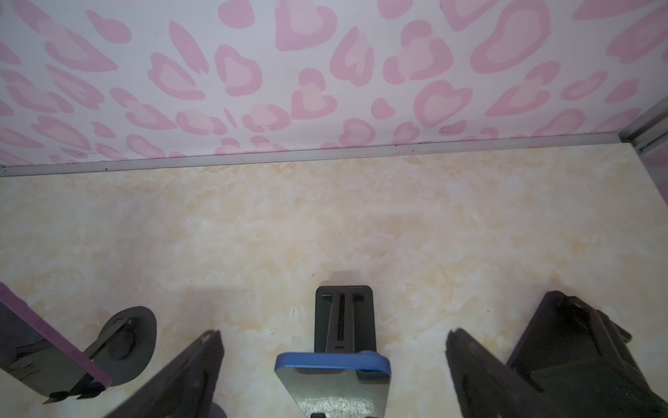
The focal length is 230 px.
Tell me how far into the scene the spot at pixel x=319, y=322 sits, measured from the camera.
11.0 inches
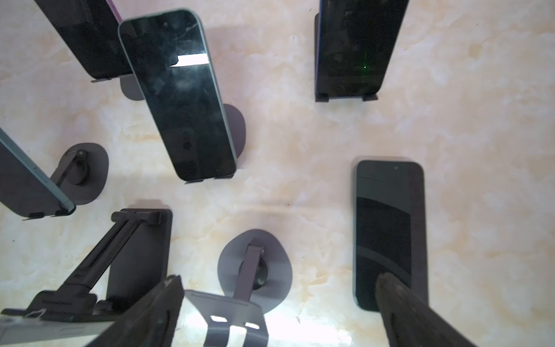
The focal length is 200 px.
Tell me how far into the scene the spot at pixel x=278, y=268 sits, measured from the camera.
8.9 inches
